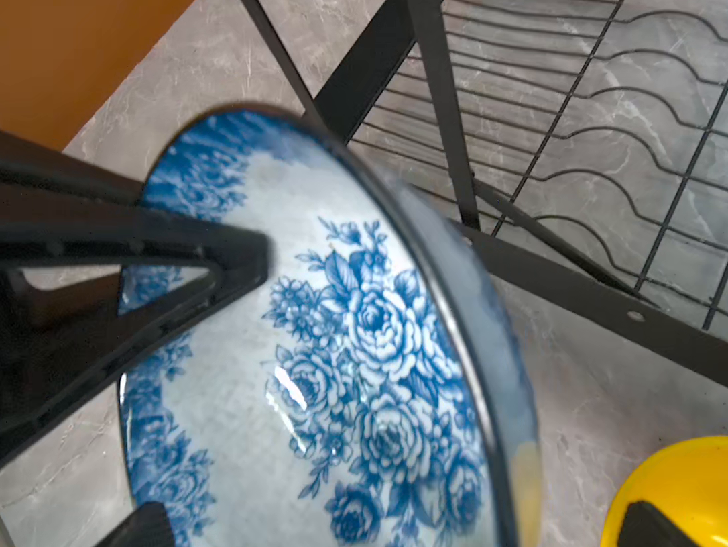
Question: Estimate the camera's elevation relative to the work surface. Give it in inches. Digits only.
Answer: 11

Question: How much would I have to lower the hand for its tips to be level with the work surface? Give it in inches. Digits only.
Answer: 7

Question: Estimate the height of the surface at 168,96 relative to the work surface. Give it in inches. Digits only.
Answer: 0

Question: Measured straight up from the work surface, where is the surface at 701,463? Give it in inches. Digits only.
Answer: 2

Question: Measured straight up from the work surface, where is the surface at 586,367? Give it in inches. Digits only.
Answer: 0

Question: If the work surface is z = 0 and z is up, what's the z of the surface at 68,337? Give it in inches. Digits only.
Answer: 8

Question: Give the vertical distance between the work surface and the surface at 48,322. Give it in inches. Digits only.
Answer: 8

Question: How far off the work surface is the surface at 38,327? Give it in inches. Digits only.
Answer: 8

